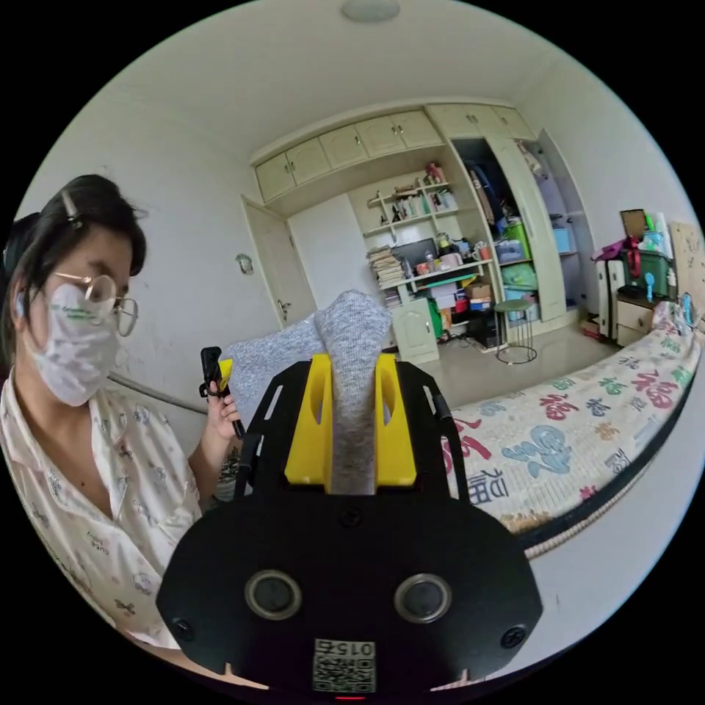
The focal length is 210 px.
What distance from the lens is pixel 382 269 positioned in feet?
10.260

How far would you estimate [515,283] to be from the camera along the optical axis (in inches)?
107.33

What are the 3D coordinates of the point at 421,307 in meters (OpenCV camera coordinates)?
(1.194, -0.898, 3.249)

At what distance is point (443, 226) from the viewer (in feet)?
10.705

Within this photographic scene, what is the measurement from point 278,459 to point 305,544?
32 mm

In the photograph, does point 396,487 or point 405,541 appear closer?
point 405,541

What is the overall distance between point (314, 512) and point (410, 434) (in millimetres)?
44

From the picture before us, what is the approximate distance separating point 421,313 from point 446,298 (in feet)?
2.302

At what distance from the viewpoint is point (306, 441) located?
7.1 centimetres

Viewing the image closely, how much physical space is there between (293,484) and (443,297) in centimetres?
401.1

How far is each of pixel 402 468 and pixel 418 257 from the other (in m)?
3.811

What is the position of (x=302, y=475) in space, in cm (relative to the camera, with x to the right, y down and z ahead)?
(-1.5, 3.7, 6.1)

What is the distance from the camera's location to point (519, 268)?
2.609 metres

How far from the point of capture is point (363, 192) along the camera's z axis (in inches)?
133.24

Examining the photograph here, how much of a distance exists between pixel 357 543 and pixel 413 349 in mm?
3632

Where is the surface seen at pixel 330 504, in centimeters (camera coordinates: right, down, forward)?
(-0.5, 3.8, 4.8)

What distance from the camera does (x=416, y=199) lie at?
123.84 inches

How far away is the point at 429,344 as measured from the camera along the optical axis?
3396 mm

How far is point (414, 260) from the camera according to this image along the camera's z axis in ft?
10.565
